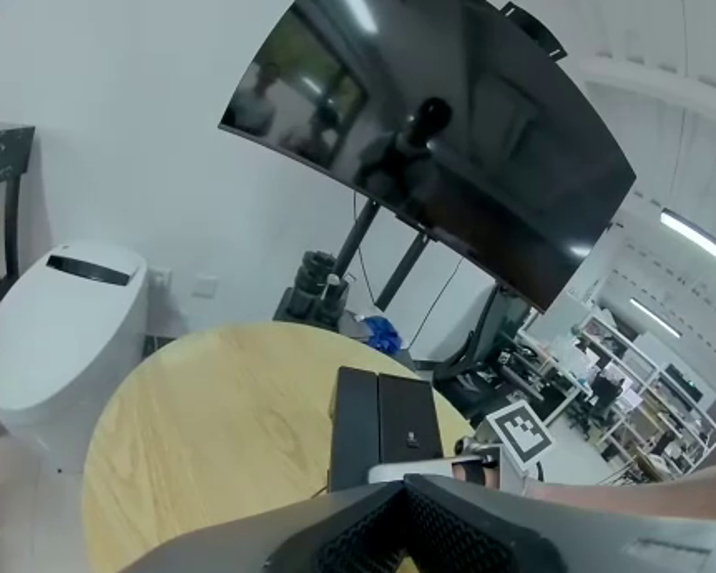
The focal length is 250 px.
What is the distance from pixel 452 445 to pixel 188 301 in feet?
3.460

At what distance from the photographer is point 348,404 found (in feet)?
0.751

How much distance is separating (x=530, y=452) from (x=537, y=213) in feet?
2.374

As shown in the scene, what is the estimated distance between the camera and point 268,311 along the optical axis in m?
1.115

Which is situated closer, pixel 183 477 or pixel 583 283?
pixel 183 477

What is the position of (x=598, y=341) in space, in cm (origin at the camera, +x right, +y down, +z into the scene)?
(388.2, 69.9, 289.8)

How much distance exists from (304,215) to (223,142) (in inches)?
15.06

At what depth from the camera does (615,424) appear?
2.137 metres

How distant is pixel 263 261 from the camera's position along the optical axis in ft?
3.293

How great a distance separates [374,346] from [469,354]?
61.6cm

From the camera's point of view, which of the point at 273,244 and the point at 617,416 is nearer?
the point at 273,244

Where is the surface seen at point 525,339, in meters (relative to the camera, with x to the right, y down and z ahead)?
(1.649, 0.470, 2.090)

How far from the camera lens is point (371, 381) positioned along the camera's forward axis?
10.03 inches

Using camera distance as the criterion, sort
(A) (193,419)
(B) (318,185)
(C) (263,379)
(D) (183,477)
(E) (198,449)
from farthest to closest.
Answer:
(B) (318,185)
(C) (263,379)
(A) (193,419)
(E) (198,449)
(D) (183,477)

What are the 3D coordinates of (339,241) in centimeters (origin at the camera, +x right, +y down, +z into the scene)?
(-7.9, -19.3, 109.6)

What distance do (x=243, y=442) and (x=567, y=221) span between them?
0.968 metres

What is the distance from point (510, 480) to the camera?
14.5 cm

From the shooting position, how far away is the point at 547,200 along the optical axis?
632 mm

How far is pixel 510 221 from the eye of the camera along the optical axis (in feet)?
2.163

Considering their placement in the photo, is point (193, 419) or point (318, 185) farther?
point (318, 185)

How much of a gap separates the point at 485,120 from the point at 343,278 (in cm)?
59.5

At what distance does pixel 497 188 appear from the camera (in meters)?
0.632

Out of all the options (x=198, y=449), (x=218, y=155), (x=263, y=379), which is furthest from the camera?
(x=218, y=155)
